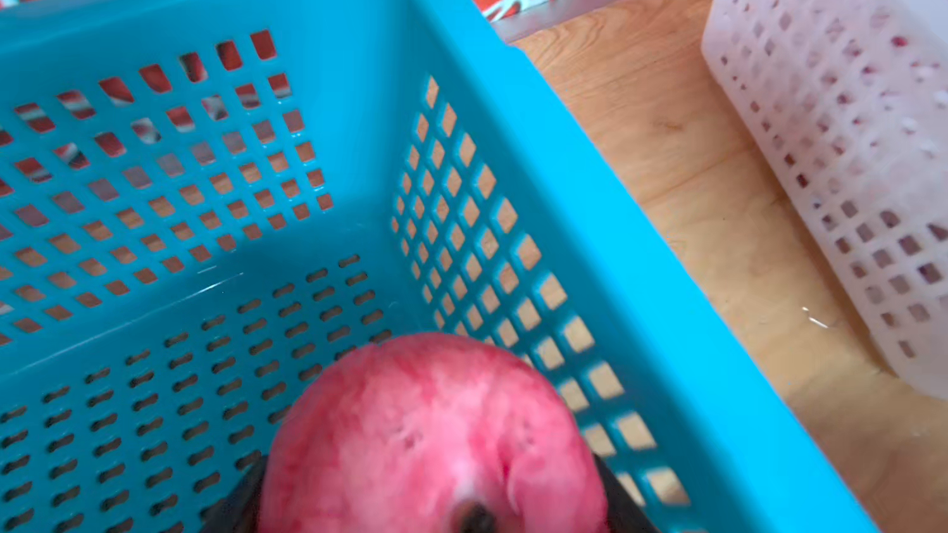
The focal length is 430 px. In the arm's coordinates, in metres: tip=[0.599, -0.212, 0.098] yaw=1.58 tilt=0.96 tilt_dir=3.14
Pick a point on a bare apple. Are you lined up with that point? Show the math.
Bare apple: at (435, 459)
Where the gripper would land if lowered straight down: (432, 476)
Error right in the image: about 0.000 m
Error up in the image: about 0.001 m
Image right, in the arm's axes = (cos(yaw), sin(yaw)) = (cos(1.58), sin(1.58)) = (-0.009, 1.000)
Image up, in the arm's axes = (-sin(yaw), cos(yaw)) = (-1.000, -0.009)
Move = error right * image right + error up * image up = 0.000 * (-0.009, 1.000) + 0.001 * (-1.000, -0.009) = (-0.001, 0.000) m
New position = tip + move = (0.599, -0.212) + (-0.001, 0.000) = (0.598, -0.212) m
Distance to move = sqrt((-0.001)^2 + 0.000^2) = 0.001 m
Lined up (within 0.02 m)? 0.001 < 0.02, so yes
